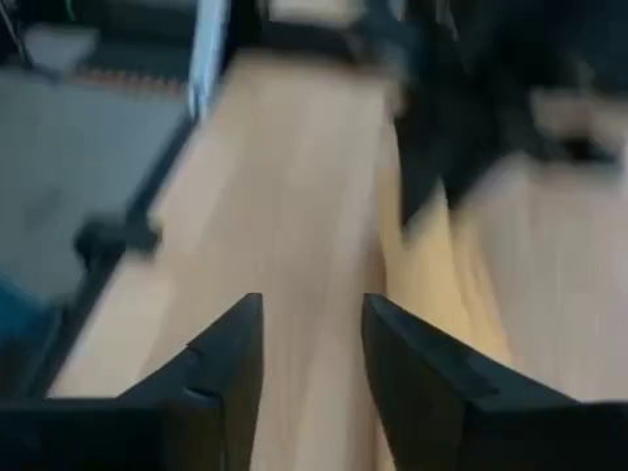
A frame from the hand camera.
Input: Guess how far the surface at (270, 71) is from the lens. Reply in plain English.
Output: Roughly 41.0 centimeters.
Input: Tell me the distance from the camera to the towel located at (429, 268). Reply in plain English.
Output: It's about 24.6 centimeters away.
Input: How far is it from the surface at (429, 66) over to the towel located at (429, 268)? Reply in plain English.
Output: Just about 10.8 centimeters.
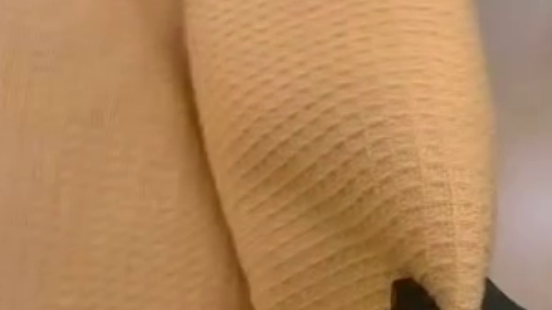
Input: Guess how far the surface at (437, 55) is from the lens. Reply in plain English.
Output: Roughly 11.6 centimeters.
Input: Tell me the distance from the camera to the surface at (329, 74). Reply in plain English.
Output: It's about 12.3 centimeters away.
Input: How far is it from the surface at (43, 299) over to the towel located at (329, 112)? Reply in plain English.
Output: Just about 8.0 centimeters.
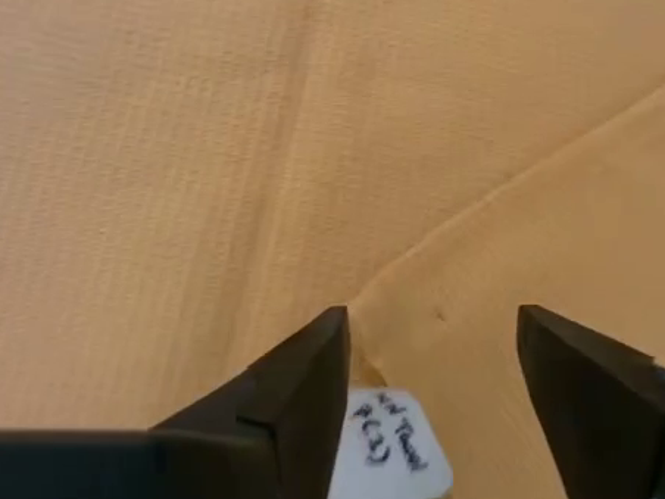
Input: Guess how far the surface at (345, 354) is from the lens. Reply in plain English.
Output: Roughly 9.8 centimeters.
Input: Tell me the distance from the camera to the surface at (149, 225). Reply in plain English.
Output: It's about 14.8 centimeters away.
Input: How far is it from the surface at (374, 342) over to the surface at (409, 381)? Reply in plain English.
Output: Just about 1.6 centimeters.
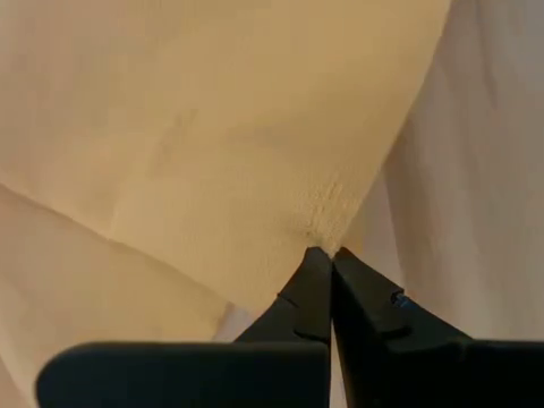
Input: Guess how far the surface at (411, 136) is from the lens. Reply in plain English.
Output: Roughly 22.2 centimeters.
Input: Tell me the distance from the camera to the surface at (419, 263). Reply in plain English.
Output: It's about 21.8 centimeters away.
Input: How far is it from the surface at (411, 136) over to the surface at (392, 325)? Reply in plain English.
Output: Just about 18.5 centimeters.
